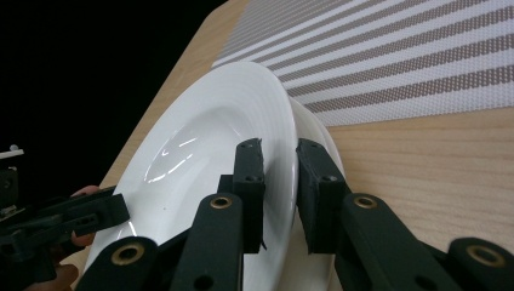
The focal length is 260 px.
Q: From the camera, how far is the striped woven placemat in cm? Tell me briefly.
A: Looking through the camera, the striped woven placemat is about 21.2 centimeters away.
